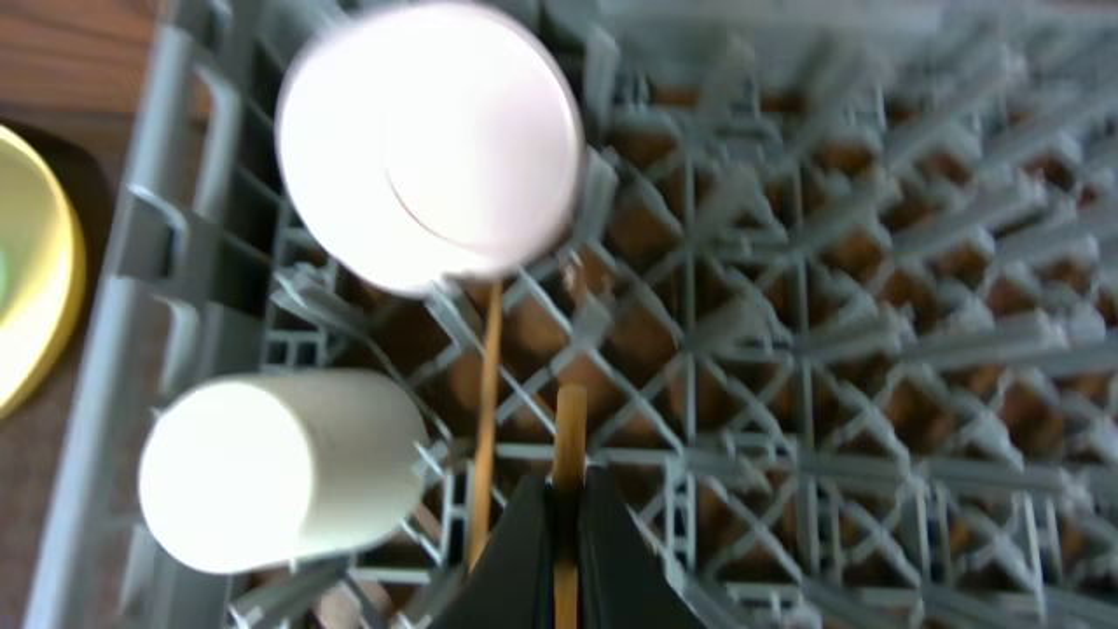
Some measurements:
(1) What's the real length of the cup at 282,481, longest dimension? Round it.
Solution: around 10 cm
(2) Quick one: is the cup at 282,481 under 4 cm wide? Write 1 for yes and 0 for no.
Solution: 0
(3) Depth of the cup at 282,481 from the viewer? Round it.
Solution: around 17 cm
